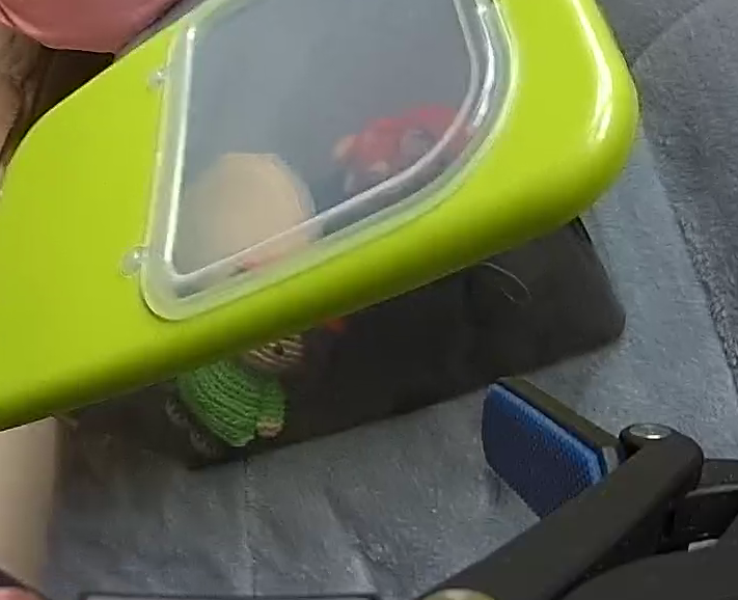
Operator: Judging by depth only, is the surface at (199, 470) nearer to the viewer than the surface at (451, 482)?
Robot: Nope.
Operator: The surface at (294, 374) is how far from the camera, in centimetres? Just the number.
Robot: 42.1
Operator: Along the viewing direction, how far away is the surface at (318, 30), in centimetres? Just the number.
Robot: 35.3
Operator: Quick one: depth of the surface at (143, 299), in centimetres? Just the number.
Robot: 33.1
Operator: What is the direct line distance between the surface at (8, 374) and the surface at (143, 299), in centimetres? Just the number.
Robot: 10.0
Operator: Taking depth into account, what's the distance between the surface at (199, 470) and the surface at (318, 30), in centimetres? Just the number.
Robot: 27.3
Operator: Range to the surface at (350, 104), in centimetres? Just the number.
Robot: 31.7
